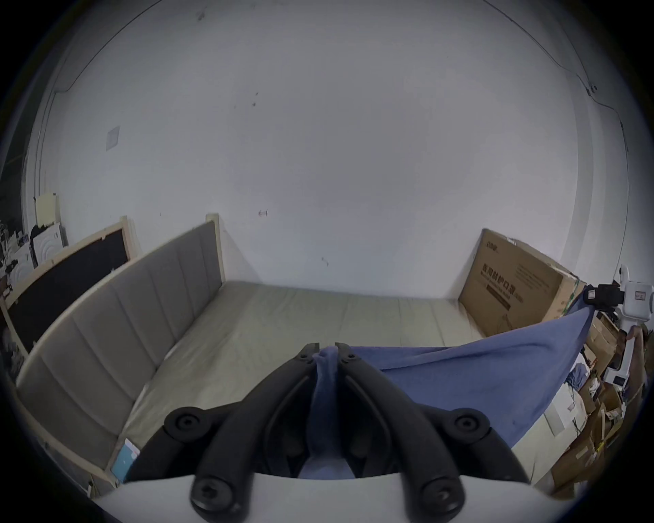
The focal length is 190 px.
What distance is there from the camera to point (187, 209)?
87.4 cm

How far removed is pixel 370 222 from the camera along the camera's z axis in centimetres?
91.2

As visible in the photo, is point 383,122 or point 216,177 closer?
point 383,122

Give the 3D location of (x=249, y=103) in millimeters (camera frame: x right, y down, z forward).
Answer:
(-365, -748, 658)

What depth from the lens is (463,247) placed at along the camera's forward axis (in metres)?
0.954

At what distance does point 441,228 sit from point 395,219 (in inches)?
10.99

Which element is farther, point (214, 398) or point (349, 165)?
point (349, 165)

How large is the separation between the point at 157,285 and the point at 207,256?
1.130 ft

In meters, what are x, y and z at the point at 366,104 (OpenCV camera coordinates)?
(0.175, -0.711, 0.667)

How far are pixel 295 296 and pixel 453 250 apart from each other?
92.1 centimetres

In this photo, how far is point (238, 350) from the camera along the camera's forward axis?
0.614 m

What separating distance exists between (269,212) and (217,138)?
18.81 inches

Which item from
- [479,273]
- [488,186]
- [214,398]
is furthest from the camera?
[479,273]

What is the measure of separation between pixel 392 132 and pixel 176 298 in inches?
45.20

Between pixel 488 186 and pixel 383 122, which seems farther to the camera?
pixel 488 186

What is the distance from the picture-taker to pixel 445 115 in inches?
25.65

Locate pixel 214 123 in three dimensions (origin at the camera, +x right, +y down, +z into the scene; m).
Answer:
(-0.562, -0.689, 0.689)

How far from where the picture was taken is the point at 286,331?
743 millimetres

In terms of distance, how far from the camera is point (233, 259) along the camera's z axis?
100.1 cm

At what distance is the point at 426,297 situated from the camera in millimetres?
1089

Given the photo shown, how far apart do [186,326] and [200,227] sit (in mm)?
442

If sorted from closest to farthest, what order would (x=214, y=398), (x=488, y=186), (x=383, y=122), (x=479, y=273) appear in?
(x=214, y=398) < (x=383, y=122) < (x=488, y=186) < (x=479, y=273)

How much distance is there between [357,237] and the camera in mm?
945
